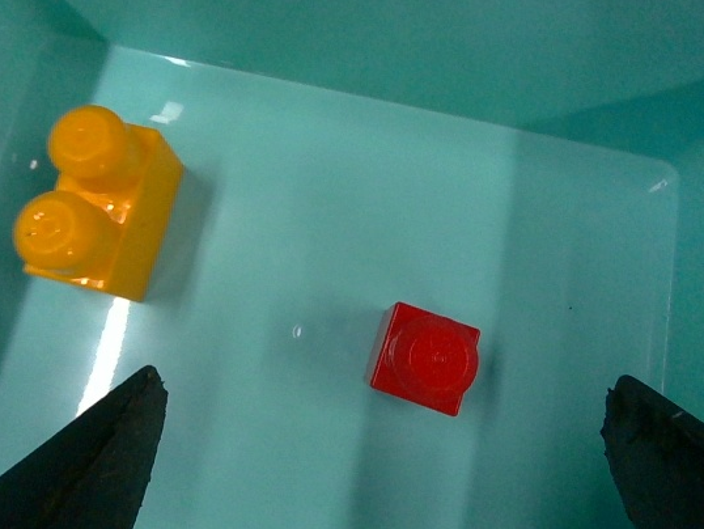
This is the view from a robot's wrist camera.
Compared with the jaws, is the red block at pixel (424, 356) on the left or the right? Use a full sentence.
To bring the tool in line with the red block at pixel (424, 356), nudge it right.
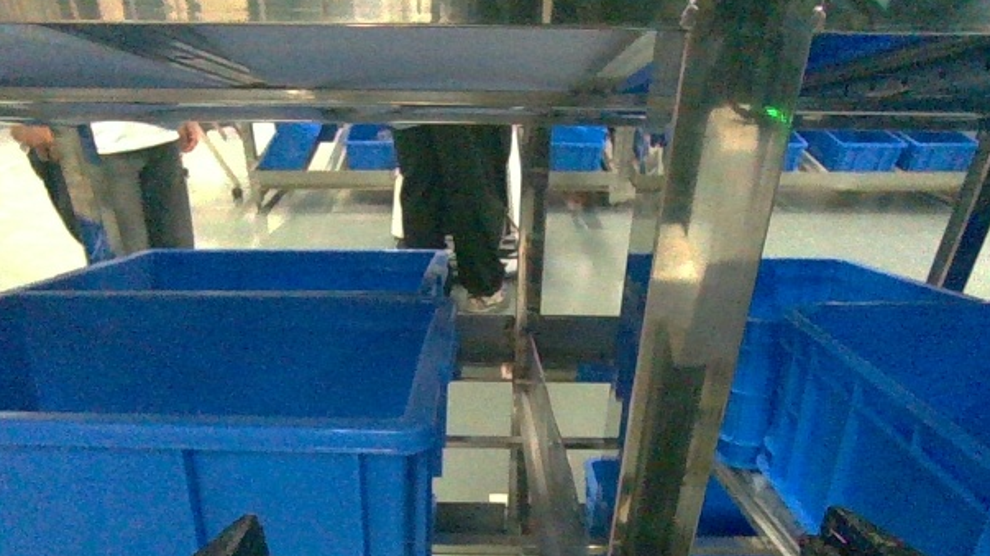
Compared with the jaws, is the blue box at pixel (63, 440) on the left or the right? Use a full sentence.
To bring the tool in line with the blue box at pixel (63, 440), nudge it left.
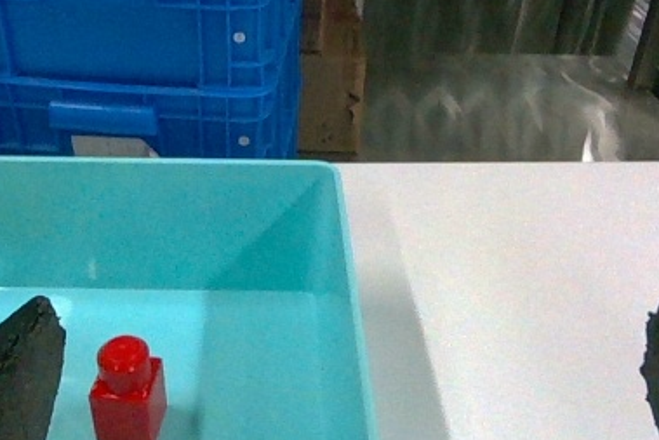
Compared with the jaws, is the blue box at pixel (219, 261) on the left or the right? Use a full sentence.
To bring the tool in line with the blue box at pixel (219, 261), nudge it left.
